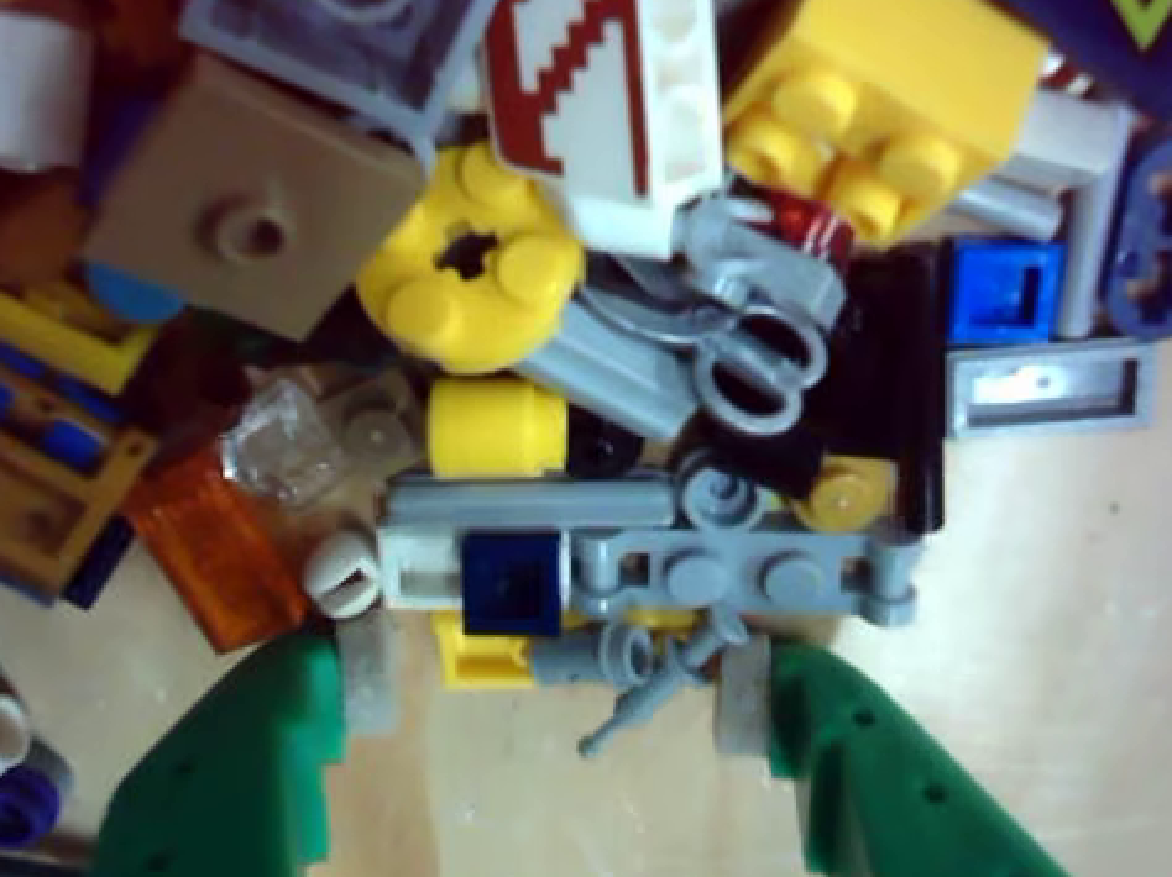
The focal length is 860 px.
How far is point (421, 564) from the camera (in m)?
0.089
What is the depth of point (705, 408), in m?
0.078
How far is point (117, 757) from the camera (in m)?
0.105
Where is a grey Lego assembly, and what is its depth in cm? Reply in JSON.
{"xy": [1064, 386], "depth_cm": 8.9}
